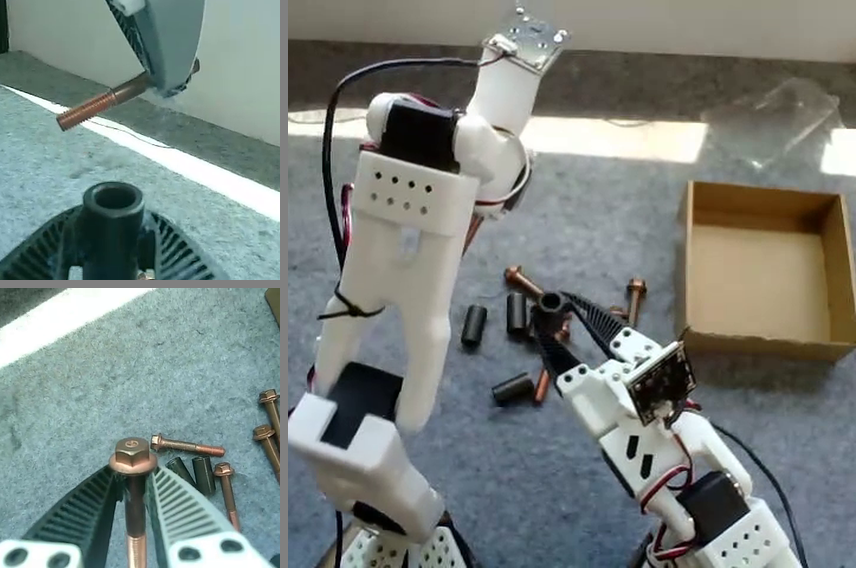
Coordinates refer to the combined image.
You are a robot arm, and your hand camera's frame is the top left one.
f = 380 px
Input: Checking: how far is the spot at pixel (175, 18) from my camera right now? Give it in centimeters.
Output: It's about 13.3 centimeters away.
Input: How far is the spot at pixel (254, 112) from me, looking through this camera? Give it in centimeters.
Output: 49.8 centimeters, roughly.
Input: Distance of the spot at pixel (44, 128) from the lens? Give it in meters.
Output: Looks like 0.483 meters.
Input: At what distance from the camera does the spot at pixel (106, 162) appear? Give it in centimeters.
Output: The spot at pixel (106, 162) sits about 42.2 centimeters away.
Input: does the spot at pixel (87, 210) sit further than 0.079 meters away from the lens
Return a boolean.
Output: True
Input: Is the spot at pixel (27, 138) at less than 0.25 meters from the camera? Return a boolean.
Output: False
